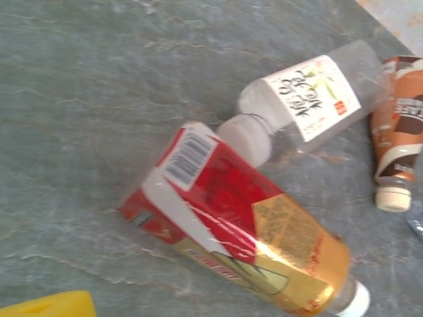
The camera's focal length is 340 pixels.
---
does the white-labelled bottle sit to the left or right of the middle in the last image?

right

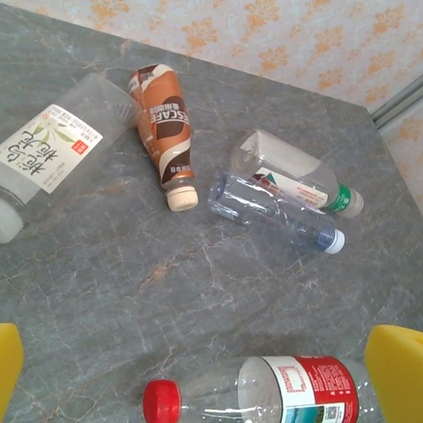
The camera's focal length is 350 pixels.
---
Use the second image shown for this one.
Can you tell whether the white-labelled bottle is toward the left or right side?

left

